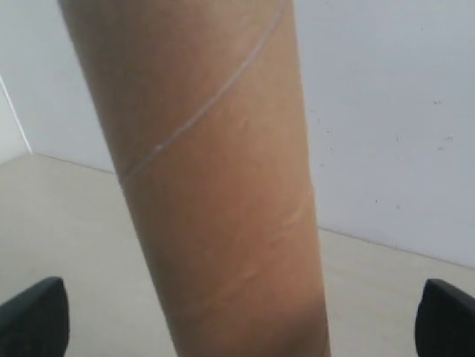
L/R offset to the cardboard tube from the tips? Measured left/right from the fingertips, the cardboard tube sits 1.0 centimeters to the left.
